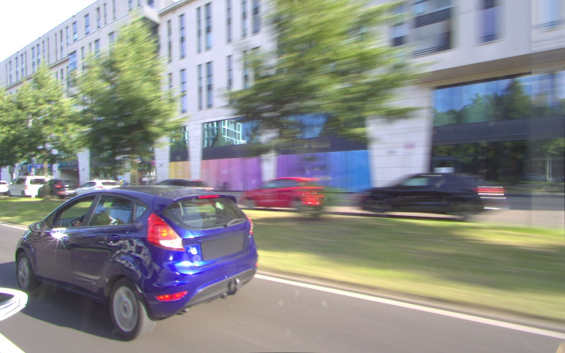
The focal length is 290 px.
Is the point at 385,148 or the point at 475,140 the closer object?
the point at 475,140

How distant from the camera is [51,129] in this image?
2018 cm

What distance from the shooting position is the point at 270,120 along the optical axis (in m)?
8.56

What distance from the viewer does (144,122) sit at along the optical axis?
12.9 metres

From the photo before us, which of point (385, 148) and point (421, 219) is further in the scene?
point (385, 148)

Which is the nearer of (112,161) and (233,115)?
(233,115)

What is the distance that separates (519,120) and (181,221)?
20680 mm

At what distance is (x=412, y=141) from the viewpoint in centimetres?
1962

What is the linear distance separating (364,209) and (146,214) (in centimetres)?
843

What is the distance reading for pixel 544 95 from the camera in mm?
6733

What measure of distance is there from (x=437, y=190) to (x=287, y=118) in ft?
17.4

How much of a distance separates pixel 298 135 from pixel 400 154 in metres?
13.3

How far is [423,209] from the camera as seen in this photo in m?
9.30

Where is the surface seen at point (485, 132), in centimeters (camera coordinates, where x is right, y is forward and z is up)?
(1234, 1759, 288)

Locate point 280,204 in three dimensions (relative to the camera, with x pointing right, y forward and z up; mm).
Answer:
(-85, 12180, -937)

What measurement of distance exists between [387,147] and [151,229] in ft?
64.4

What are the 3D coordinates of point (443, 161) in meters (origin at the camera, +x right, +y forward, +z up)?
(10.45, 18.79, 1.30)

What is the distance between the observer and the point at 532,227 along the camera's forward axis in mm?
7636

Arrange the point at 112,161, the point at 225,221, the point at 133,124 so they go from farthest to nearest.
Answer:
the point at 112,161
the point at 133,124
the point at 225,221

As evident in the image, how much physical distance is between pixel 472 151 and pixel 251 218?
19.3 m

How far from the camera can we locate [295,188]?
11917 millimetres

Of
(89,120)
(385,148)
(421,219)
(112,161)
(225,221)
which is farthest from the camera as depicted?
(385,148)

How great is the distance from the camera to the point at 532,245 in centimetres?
601
